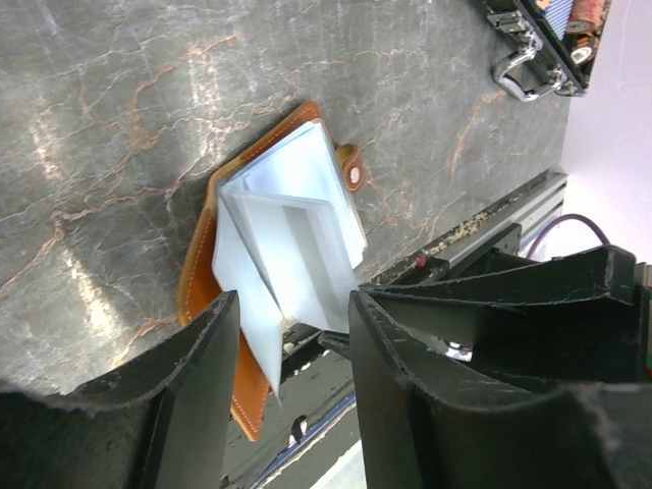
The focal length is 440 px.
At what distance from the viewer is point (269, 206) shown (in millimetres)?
182

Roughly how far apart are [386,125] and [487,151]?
18.7 cm

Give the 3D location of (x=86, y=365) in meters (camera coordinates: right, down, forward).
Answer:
(-0.105, 0.053, 0.185)

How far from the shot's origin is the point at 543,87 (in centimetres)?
46.7

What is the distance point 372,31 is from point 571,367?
0.218 m

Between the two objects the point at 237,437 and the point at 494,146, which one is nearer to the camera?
the point at 237,437

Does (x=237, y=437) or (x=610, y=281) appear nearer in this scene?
(x=610, y=281)

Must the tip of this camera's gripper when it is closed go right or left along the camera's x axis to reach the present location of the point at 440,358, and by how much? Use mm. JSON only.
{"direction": "right", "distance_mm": 34}

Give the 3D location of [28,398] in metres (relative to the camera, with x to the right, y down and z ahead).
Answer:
(-0.025, 0.013, 0.036)

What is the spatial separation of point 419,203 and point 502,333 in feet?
0.631

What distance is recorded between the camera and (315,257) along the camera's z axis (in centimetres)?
18.5

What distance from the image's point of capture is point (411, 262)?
390mm

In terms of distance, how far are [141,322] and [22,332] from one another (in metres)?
0.049

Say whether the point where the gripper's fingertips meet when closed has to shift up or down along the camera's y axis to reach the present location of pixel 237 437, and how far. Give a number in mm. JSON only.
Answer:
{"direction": "down", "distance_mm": 101}

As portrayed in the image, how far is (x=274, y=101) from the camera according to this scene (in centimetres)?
22.9

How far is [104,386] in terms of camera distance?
70 millimetres

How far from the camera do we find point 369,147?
0.988ft

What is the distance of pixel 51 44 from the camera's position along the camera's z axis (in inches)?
5.83

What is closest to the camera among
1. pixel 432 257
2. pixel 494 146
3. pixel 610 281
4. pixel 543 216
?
pixel 610 281

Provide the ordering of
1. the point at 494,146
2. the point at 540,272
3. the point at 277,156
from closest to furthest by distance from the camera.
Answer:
the point at 540,272 → the point at 277,156 → the point at 494,146

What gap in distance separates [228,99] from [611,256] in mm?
169

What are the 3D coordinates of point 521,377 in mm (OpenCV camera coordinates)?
(69, 48, 161)

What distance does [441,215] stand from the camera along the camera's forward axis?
0.409 meters

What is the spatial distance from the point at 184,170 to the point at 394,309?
118 millimetres

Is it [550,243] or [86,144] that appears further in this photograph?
[550,243]

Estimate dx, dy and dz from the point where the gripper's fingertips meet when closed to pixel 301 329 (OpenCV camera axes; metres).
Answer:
(-0.007, 0.042, 0.165)

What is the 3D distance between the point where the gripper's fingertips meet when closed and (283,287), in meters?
0.063
